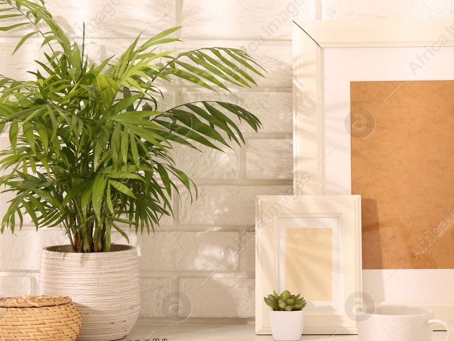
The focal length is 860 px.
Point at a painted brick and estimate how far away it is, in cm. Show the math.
Pixel: (243, 18)
Opposite edges: (182, 20), (317, 13)
Size in the image = √((317 − 182)² + (20 − 13)²) = 135 px
Physical size ≈ 19.8 cm
Depth = focal length × physical size ÷ size in the image = 860 × 19.8 ÷ 135 = 126.1 cm
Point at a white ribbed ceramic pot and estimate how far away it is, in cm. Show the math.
Pixel: (95, 287)
Opposite edges: (44, 247), (135, 320)
Size in the image = √((135 − 44)² + (320 − 247)²) = 117 px
Physical size ≈ 15.1 cm
Depth = focal length × physical size ÷ size in the image = 860 × 15.1 ÷ 117 = 111.0 cm
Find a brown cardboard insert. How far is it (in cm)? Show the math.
Pixel: (416, 170)
Opposite edges: (413, 268), (417, 81)
Size in the image = √((417 − 413)² + (268 − 81)²) = 187 px
Physical size ≈ 26.4 cm
Depth = focal length × physical size ÷ size in the image = 860 × 26.4 ÷ 187 = 121.4 cm
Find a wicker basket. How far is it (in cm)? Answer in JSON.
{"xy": [30, 324], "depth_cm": 103.3}
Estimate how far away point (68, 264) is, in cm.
110.2
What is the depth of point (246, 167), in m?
1.256
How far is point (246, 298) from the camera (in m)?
1.263
